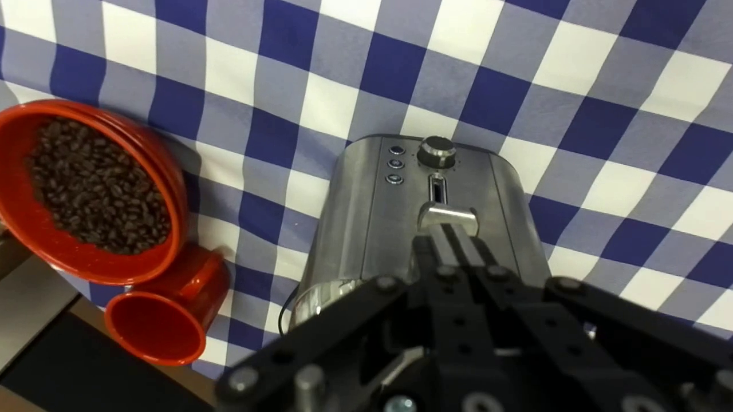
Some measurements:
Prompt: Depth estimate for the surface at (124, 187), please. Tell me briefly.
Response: Roughly 13.9in.

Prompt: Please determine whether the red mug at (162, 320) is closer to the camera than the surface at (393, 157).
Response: no

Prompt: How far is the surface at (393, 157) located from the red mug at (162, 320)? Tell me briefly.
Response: Best guess: 11.1in.

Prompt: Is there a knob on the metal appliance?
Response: Yes, there is a round knob on the metal appliance.

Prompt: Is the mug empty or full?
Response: Empty

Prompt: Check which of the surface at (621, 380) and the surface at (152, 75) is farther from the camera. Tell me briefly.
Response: The farther one is the surface at (152, 75).

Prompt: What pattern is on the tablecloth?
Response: Checkered

